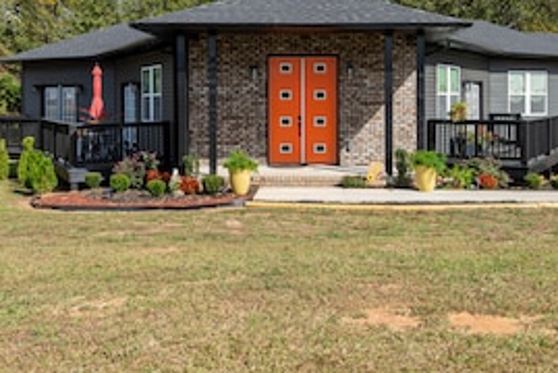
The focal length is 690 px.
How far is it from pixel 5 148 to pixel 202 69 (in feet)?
17.9

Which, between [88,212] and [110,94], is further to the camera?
[110,94]

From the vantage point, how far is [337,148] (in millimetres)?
14443

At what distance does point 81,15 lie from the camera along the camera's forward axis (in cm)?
3124

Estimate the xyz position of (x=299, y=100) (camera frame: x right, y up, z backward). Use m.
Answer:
(0.44, 1.81, -14.29)

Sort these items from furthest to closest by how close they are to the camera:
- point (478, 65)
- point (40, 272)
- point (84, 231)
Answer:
point (478, 65) > point (84, 231) > point (40, 272)

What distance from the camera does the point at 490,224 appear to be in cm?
953

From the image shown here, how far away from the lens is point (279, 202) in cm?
1150

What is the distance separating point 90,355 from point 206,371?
0.86 meters

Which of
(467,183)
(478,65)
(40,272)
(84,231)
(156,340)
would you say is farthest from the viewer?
(478,65)

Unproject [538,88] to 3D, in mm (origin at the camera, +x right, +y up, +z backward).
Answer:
(7355, 2801, -19231)

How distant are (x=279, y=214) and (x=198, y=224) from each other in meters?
1.42

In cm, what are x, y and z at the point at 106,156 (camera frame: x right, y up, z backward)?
(-336, 62, -1371)

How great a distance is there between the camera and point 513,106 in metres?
19.1

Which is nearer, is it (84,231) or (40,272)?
(40,272)

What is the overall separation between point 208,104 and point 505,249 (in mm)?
7540

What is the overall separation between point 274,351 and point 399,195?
297 inches

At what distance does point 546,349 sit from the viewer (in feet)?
15.4

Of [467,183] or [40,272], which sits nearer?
[40,272]

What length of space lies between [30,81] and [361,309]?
18.9 meters

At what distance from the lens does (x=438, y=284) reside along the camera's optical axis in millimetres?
6332

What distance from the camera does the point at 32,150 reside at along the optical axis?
13.9m

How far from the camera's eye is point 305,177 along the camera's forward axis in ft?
43.9
